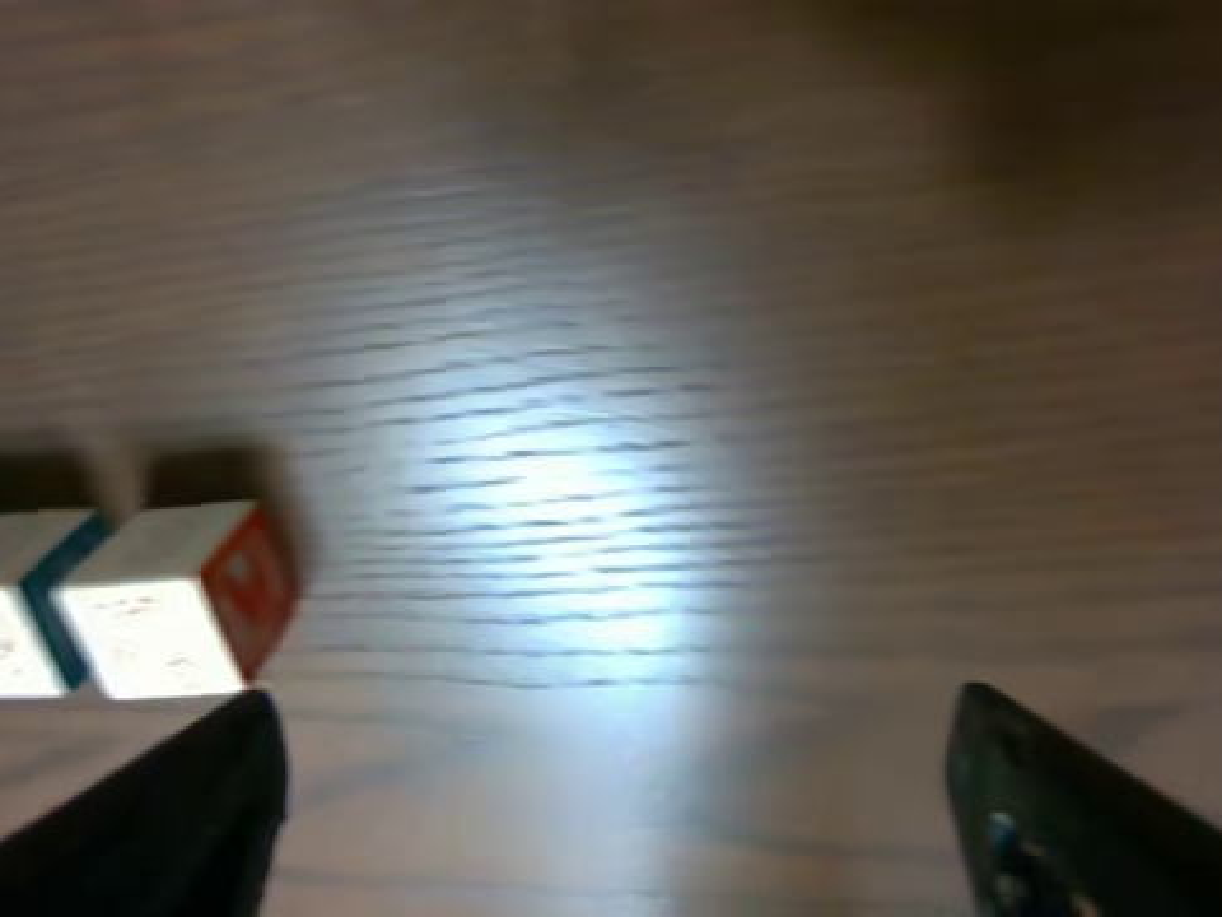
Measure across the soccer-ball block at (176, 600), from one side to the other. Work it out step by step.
Physical span ~ 3.9 cm
Edges: (167, 511), (186, 693)
Span in pixels = sqrt((186 - 167)**2 + (693 - 511)**2) = 183 px
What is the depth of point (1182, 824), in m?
0.065
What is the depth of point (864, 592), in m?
0.181
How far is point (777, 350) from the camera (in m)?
0.158
